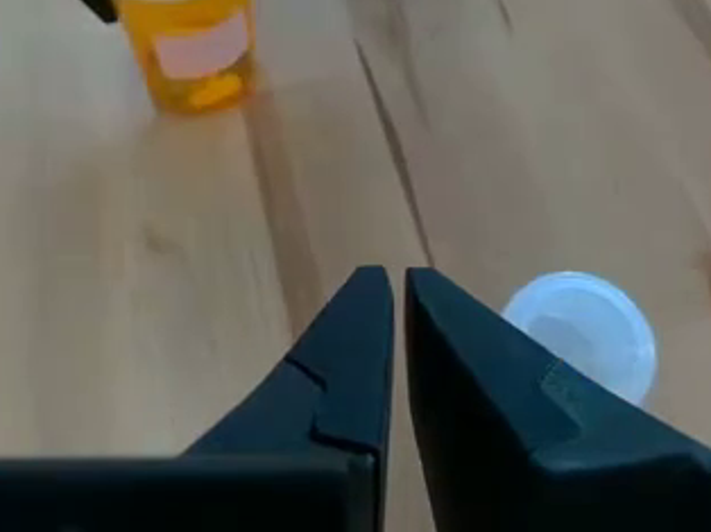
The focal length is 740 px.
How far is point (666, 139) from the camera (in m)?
0.240
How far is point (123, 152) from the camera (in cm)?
23.5
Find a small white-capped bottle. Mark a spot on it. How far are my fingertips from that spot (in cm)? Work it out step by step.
Where the fingertips would meet: pixel (415, 310), depth ≈ 10.9 cm
Small white-capped bottle: pixel (585, 338), depth ≈ 14.8 cm
Ahead = object depth − fingertip depth = 14.8 − 10.9 = 3.9 cm
Right of the fingertips ≈ 3.8 cm
Down from the fingertips ≈ 1.2 cm
Straight-line distance = √(ahead² + right² + down²) = √(3.9² + 3.8² + 1.2²) = 5.6 cm
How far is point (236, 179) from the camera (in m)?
0.230
